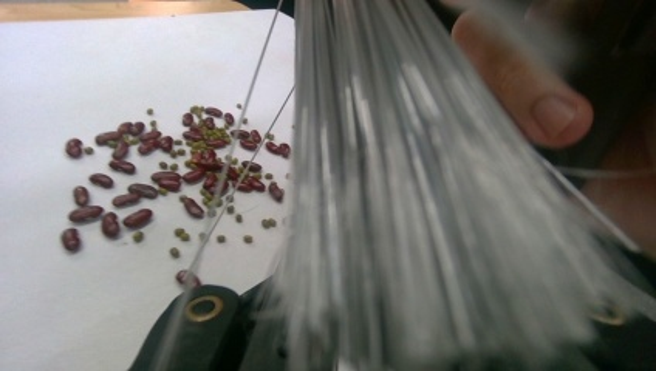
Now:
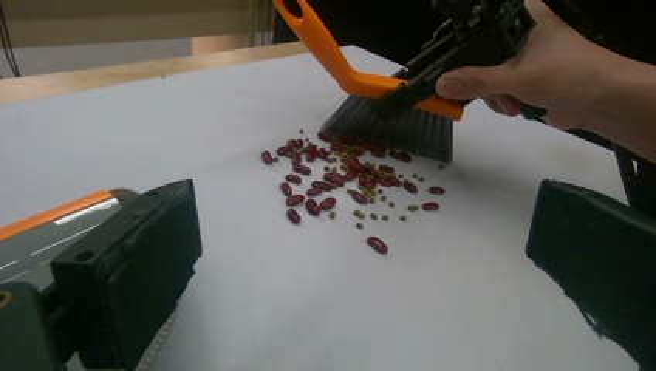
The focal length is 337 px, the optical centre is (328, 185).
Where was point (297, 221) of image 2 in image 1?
[74, 248]
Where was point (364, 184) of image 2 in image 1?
[208, 189]
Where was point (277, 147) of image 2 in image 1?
[98, 133]
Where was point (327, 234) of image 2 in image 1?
[116, 267]
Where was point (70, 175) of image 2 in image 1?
out of view
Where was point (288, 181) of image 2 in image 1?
[91, 184]
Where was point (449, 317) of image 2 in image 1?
out of view
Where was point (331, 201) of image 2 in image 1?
[145, 215]
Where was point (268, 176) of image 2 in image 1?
[64, 177]
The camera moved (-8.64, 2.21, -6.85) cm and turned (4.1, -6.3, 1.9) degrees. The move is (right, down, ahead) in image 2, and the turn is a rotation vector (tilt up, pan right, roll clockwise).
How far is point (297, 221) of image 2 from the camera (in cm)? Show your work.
In image 1: (74, 248)
Lens distortion: small
With the camera's turn undone = (74, 248) rotated by (-4.1, 6.3, -1.9) degrees = (127, 275)
Disparity in x = 127 - 297 = -170 px
Pixels from centre = 127 - 328 = -201 px
Depth = (focal length × move right - pixels from centre × move ahead) / disparity = (337 × (-8.64) - (-201) × (-6.85)) / (-170) = (-2911.68 - 1376.85) / (-170) = -4288.53 / (-170) = 25.2 cm
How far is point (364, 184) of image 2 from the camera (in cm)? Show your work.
In image 1: (208, 189)
Lens distortion: small
With the camera's turn undone = (208, 189) rotated by (-4.1, 6.3, -1.9) degrees = (249, 216)
Disparity in x = 249 - 364 = -115 px
Pixels from centre = 249 - 328 = -79 px
Depth = (focal length × move right - pixels from centre × move ahead) / disparity = (337 × (-8.64) - (-79) × (-6.85)) / (-115) = (-2911.68 - 541.15) / (-115) = -3452.83 / (-115) = 30.0 cm
